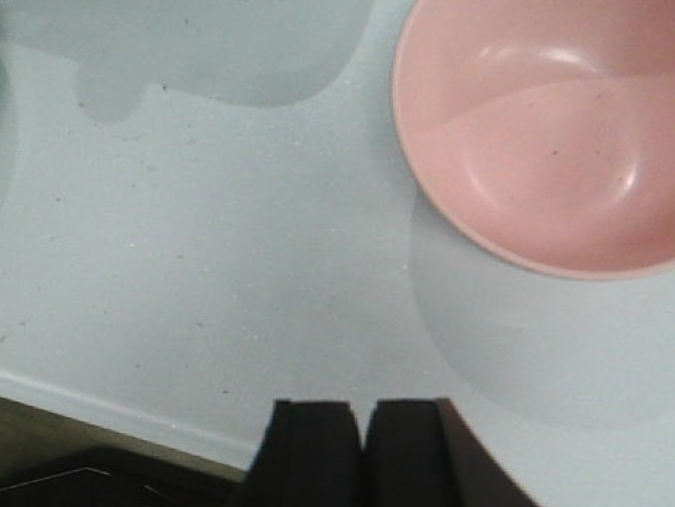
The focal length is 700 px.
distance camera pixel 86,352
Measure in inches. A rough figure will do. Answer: 11
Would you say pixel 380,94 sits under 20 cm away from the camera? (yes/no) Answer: No
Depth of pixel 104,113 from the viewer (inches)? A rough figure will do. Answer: 12
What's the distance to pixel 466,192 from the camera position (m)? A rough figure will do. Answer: 0.28
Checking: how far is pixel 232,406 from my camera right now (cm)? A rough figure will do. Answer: 28
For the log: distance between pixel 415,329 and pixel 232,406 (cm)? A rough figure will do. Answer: 8
